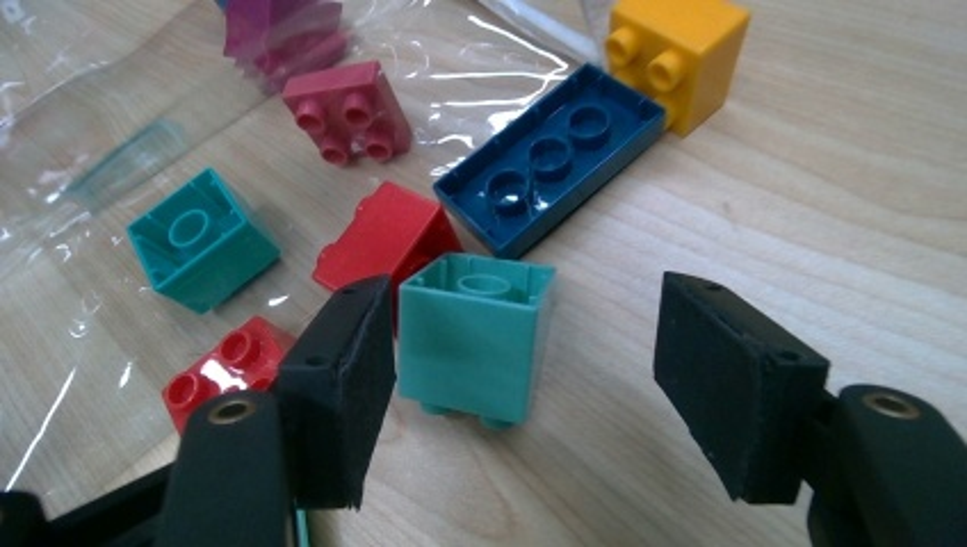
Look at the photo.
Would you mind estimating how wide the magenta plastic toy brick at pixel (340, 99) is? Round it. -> 1 inch
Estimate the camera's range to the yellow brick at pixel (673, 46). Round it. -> 5 inches
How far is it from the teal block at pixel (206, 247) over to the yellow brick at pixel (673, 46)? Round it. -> 6 inches
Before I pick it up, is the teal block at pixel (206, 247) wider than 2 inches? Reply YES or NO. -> NO
